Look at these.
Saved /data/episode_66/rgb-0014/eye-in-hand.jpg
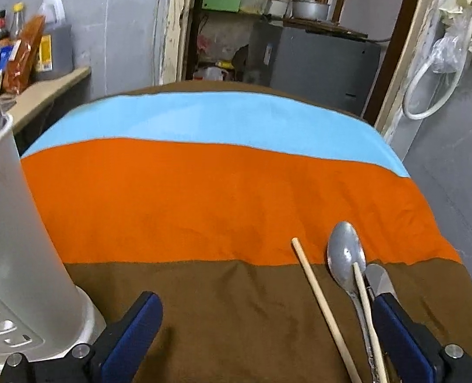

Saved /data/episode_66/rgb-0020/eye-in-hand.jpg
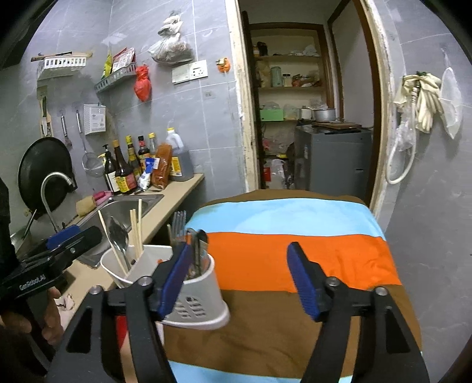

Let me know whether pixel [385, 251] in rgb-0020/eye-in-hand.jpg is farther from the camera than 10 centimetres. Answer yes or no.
Yes.

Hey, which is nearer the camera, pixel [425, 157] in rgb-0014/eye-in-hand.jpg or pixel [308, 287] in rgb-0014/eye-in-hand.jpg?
Pixel [308, 287] in rgb-0014/eye-in-hand.jpg.

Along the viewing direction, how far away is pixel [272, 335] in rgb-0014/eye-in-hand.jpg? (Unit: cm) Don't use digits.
Fourteen centimetres.

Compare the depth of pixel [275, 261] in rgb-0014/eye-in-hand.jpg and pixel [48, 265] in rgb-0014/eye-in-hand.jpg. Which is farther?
Pixel [275, 261] in rgb-0014/eye-in-hand.jpg.

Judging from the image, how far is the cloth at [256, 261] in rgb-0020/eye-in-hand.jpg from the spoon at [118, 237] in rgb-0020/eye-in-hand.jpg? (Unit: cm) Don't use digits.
Twenty-six centimetres.

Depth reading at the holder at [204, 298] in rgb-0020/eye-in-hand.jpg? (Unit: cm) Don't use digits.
Twenty centimetres.

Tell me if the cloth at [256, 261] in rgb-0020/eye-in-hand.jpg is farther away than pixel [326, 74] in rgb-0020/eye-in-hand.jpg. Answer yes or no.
No.

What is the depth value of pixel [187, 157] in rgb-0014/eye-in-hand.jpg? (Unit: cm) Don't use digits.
Twenty-seven centimetres.

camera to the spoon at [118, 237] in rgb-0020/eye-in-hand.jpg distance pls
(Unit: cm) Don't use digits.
Twenty-three centimetres.

